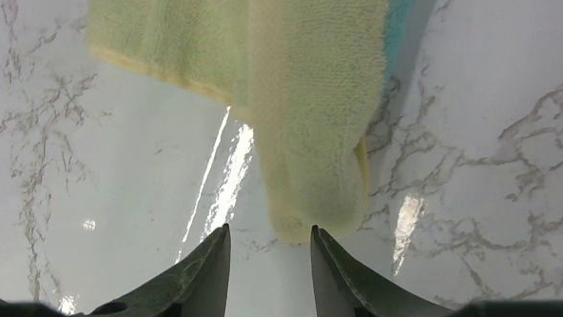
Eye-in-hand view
**Is the gripper's aim off the yellow towel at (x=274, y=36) by no more than 3 cm?**
no

**distance from camera to the yellow towel?**
14.3 cm

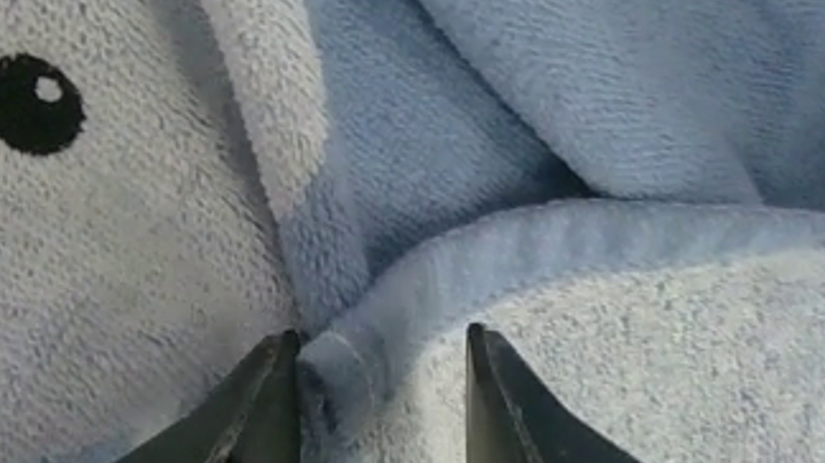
**distance from camera to the cloth at (x=77, y=3)?**
13.2 cm

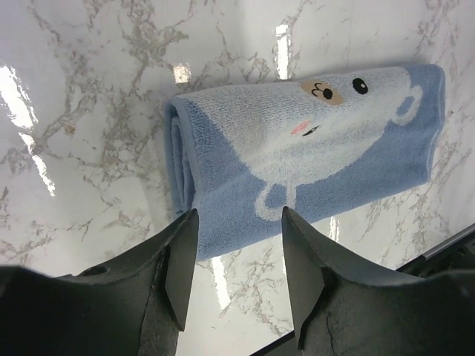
**distance from camera to the light blue terry towel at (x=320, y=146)?**
22.4 cm

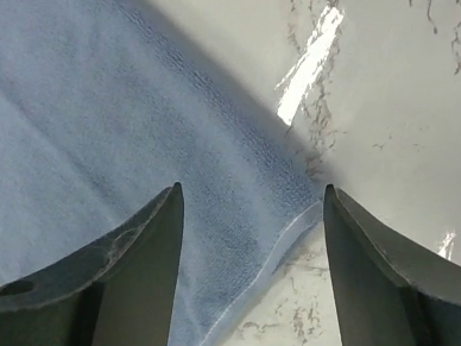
**distance from camera to the light blue towel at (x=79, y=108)?**
26.5 cm

